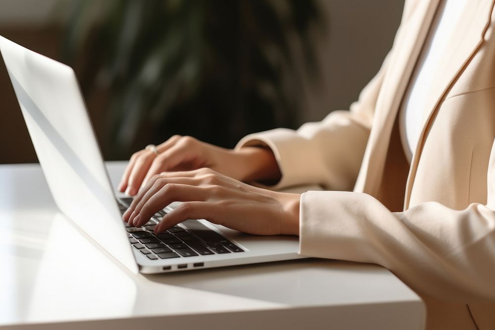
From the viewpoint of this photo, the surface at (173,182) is 82cm away.
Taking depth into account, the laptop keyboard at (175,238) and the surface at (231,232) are 6cm apart.
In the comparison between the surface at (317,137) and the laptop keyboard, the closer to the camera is the laptop keyboard.
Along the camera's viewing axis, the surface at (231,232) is 81cm out.
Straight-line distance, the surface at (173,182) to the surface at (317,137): 37cm.
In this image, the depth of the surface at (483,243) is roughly 75cm.
